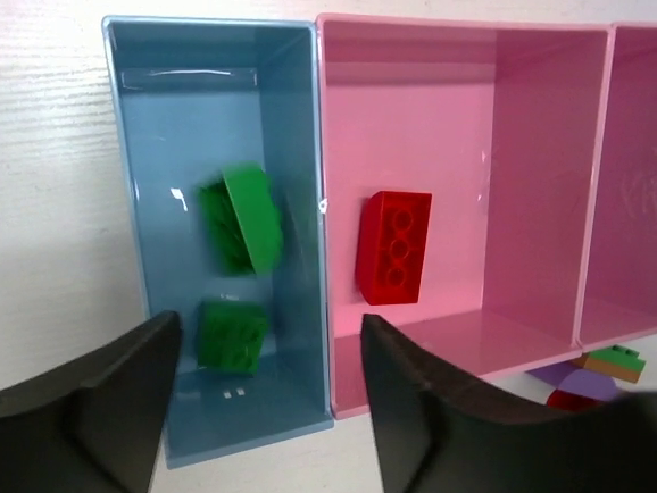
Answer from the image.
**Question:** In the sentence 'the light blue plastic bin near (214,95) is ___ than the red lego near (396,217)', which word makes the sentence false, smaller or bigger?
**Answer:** smaller

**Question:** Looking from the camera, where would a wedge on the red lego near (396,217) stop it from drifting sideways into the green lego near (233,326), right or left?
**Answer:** left

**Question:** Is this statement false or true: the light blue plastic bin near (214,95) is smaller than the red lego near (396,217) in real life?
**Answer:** false

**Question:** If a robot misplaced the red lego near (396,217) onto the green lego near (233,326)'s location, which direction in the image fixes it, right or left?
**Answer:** right

